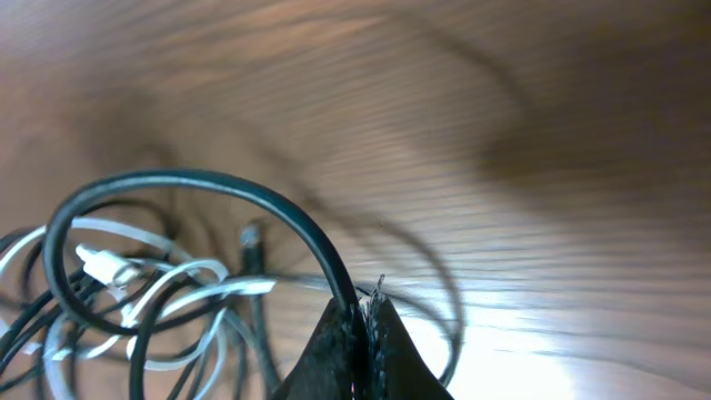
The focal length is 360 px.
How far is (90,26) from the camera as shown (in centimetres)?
28.6

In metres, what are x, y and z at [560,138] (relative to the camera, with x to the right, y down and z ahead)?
(0.087, -0.025, 0.150)

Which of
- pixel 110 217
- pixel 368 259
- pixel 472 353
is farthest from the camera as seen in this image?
pixel 110 217

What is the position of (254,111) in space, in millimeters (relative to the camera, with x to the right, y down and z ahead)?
(-59, -52, 218)

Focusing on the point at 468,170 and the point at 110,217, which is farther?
the point at 110,217

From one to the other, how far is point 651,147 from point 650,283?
53 mm

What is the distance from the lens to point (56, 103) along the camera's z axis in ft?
1.014

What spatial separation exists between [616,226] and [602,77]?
2.35 inches

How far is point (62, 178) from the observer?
0.308 meters

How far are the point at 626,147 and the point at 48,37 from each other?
427 mm

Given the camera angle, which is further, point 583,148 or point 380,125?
point 380,125

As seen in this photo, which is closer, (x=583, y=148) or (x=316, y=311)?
(x=583, y=148)

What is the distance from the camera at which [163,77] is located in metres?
0.252

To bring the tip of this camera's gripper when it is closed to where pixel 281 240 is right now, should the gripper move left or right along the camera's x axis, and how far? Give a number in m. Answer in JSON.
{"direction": "left", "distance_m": 0.041}

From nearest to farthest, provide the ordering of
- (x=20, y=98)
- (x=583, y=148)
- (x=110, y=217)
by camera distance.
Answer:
(x=583, y=148) → (x=110, y=217) → (x=20, y=98)

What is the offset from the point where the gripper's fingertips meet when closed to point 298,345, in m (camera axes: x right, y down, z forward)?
(-0.031, 0.051, 0.115)

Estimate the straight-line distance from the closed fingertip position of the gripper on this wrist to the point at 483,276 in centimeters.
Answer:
9.2

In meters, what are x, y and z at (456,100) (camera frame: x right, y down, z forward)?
(0.048, -0.046, 0.168)

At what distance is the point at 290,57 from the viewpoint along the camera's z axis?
0.676 feet

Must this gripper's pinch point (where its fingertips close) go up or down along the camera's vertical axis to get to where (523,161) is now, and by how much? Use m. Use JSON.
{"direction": "up", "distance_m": 0.051}

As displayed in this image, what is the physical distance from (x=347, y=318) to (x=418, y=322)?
0.104 meters

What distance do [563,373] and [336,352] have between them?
0.132m

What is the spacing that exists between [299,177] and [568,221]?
134 mm

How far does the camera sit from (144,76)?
0.259 meters

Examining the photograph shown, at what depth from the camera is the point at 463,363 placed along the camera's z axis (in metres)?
0.170

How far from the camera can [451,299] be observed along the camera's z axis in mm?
171

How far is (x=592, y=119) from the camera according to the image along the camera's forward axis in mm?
145
